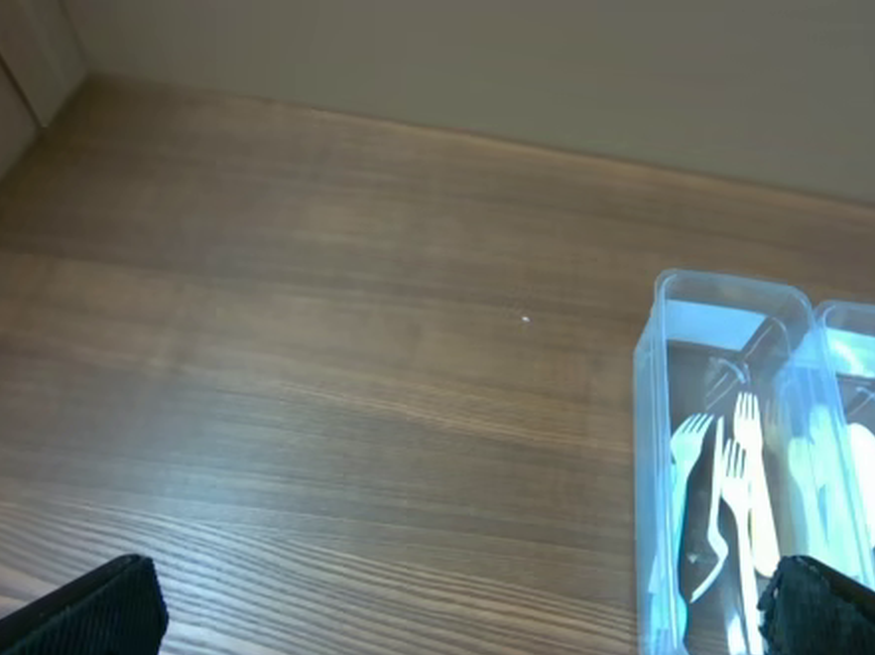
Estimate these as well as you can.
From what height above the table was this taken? 50.4 cm
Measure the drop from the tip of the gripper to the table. 40.6 cm
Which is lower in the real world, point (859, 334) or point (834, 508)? Point (834, 508)
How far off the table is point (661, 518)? 4.1 cm
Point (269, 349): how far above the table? 0.0 cm
